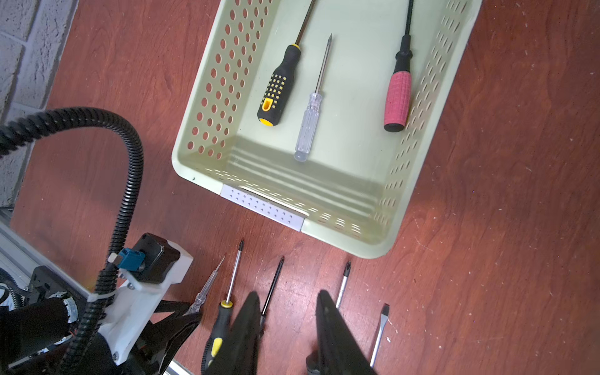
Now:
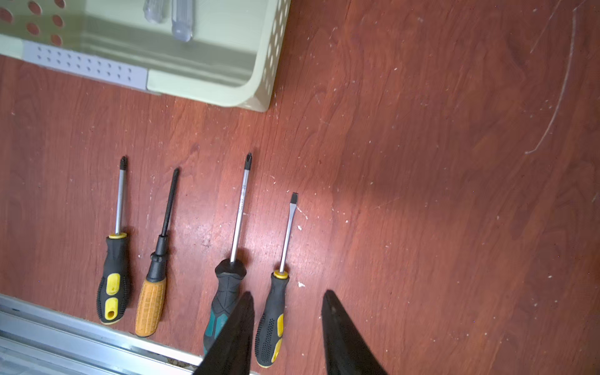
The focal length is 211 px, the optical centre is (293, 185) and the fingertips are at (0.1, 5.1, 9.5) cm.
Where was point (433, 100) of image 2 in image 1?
[545, 246]
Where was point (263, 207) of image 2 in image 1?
[354, 310]
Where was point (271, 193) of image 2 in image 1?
[363, 298]
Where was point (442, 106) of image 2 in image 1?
[556, 253]
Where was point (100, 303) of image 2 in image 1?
[205, 363]
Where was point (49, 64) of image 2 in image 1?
[236, 201]
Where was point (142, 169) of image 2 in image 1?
[254, 251]
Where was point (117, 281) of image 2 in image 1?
[219, 345]
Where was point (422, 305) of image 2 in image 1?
out of view
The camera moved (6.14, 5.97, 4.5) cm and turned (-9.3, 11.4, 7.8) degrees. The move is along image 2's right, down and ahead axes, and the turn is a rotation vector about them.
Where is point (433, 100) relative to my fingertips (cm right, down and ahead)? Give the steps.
Same point in image 1: (545, 246)
Lens distortion: small, but non-square pixels can throw off triangulation
Estimated depth ≈ 19.1 cm
Right of the camera ≈ 12.8 cm
Down from the camera ≈ -7.2 cm
From the fingertips = (right, down, depth) - fingertips = (12.8, -7.2, 19.1) - (0.1, 5.1, 9.5) = (12.7, -12.3, 9.6) cm
Between the fingers? no
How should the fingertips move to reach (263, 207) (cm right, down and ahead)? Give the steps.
Same point in image 1: (354, 310)
Lens distortion: small
With the camera's turn undone = (354, 310) rotated by (9.3, -11.4, -7.8) degrees = (320, 258)
Shift in x = 320 - 263 = 57 px
Pixels from centre = 320 - 293 = 27 px
Depth = (focal length × move right - pixels from centre × move ahead) / shift = (211 × 6.14 - 27 × 4.5) / 57 = (1295.54 - 121.5) / 57 = 1174.04 / 57 = 20.6 cm
Right of the camera ≈ -2.9 cm
Down from the camera ≈ 2.0 cm
From the fingertips = (right, down, depth) - fingertips = (-2.9, 2.0, 20.6) - (0.1, 5.1, 9.5) = (-3.0, -3.1, 11.1) cm
Between the fingers? no
